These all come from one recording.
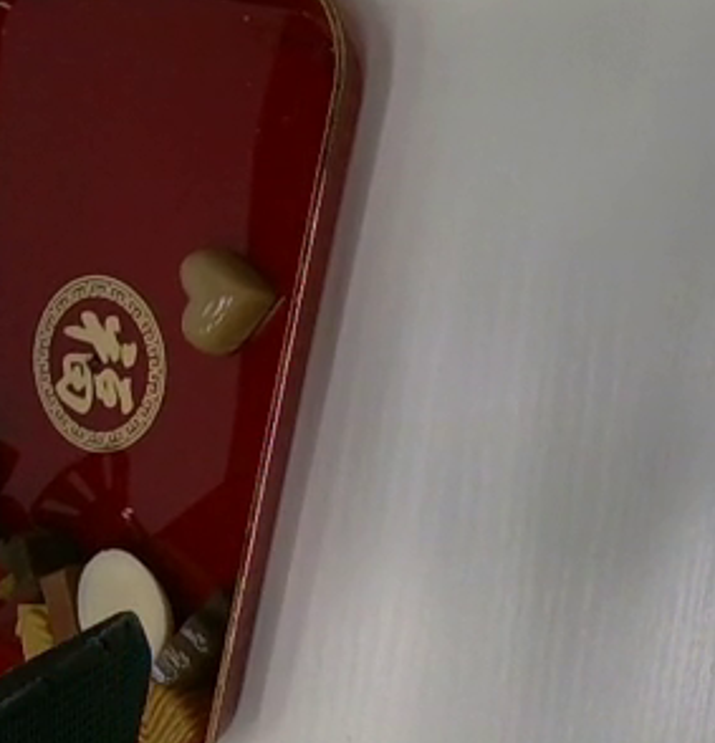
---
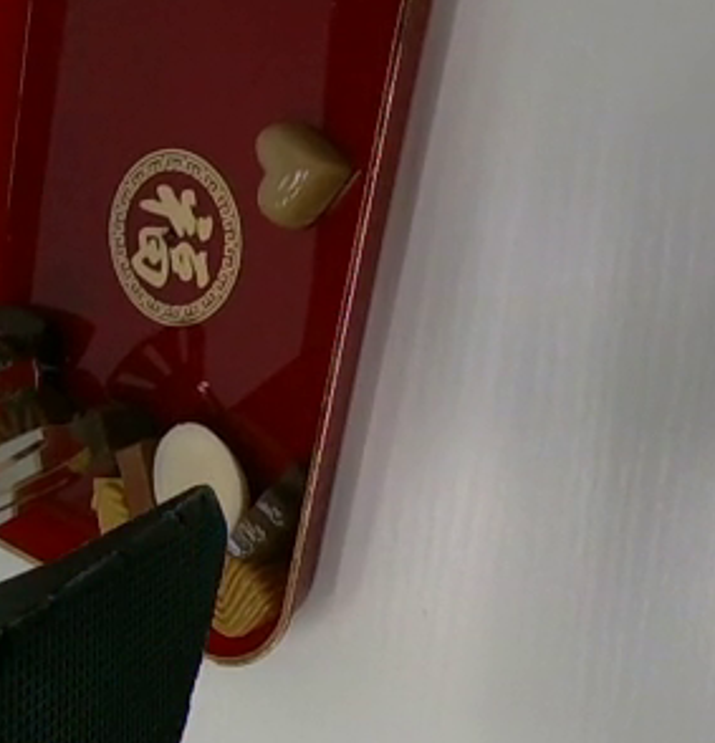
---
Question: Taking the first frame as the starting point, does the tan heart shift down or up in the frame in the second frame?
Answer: up

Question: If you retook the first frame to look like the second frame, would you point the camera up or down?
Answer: down

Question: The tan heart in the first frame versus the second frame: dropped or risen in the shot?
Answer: dropped

